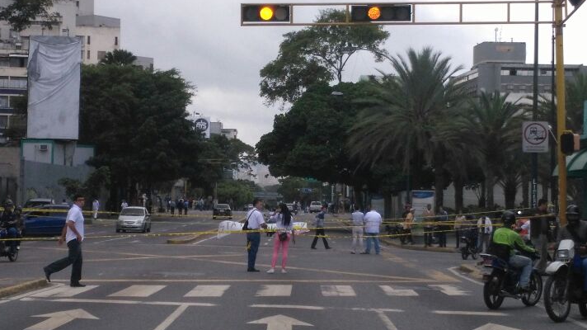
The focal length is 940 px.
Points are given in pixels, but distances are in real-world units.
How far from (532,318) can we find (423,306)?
6.62 feet

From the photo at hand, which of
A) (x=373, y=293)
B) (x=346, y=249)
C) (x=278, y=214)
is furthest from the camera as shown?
(x=346, y=249)

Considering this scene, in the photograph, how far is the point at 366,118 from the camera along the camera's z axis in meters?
52.2

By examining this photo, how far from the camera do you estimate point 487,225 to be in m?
31.5

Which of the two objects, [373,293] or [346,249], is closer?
[373,293]

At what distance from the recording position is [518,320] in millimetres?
14944

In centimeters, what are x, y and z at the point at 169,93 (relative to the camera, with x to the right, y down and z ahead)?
(-1003, -576, 7550)

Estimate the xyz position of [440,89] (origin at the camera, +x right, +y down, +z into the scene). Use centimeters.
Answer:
(768, -395, 4955)

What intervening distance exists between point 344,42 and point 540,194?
23.5 meters

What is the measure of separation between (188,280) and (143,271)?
2.64 metres

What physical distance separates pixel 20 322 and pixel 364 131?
3983cm

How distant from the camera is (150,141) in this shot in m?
73.0

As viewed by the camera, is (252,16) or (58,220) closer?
(252,16)

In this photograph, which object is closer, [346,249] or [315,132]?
[346,249]

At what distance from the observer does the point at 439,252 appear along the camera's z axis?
37184 millimetres

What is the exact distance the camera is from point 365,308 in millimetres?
15981

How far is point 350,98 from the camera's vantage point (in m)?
65.3

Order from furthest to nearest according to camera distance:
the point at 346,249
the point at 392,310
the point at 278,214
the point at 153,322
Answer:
the point at 346,249 → the point at 278,214 → the point at 392,310 → the point at 153,322

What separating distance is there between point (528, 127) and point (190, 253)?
12125 mm

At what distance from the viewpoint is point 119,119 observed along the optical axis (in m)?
73.8

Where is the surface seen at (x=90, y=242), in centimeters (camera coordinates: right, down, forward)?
(-809, 311, 3711)

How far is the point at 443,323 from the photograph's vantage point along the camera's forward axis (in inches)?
557

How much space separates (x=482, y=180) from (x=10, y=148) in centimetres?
3051
